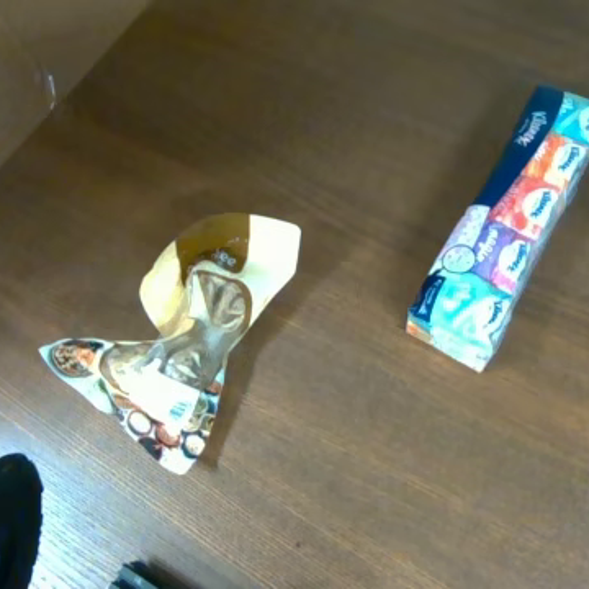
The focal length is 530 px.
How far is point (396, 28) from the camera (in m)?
0.598
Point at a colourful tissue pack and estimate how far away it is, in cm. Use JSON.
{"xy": [462, 310], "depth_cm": 40.0}
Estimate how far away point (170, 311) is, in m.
0.424
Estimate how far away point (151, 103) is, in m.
0.573
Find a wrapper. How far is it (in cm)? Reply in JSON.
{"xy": [221, 270], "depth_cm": 43.9}
